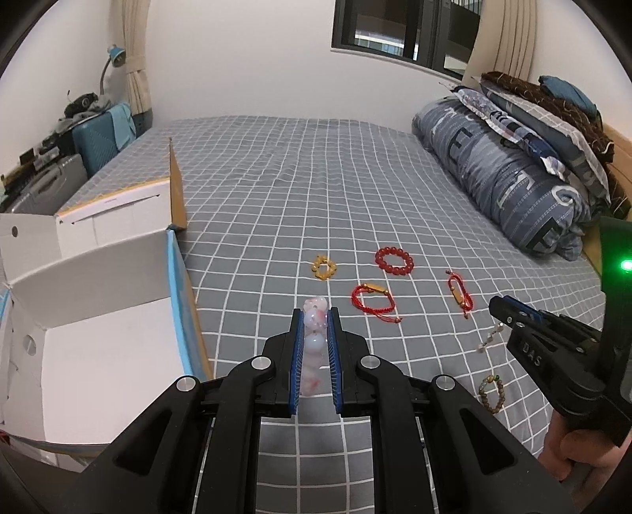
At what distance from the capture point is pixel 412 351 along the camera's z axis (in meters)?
0.295

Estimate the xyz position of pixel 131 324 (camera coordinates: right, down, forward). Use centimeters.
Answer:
(-26.8, 9.5, 27.2)

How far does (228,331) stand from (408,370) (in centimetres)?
24.1

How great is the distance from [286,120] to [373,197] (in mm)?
672

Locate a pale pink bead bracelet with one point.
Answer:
(313, 348)

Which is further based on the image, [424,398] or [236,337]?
[236,337]

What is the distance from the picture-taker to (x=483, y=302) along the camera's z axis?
361 millimetres

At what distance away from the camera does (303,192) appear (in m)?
0.610

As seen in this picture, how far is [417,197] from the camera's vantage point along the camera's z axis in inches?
26.16

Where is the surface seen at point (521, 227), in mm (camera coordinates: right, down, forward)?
(568, -88, 479)

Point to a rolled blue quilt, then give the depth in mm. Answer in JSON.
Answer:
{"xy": [506, 178], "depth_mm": 510}

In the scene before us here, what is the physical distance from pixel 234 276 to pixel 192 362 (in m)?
0.212

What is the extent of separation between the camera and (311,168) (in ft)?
2.410

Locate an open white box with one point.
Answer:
(99, 356)

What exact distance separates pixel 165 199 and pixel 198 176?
25.2 cm

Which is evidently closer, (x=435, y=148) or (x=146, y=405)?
(x=146, y=405)

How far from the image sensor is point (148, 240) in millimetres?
247

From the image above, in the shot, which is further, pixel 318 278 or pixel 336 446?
pixel 318 278

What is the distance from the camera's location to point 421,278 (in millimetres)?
402

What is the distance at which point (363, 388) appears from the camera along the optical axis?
6.7 cm

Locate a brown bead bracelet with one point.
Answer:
(492, 394)
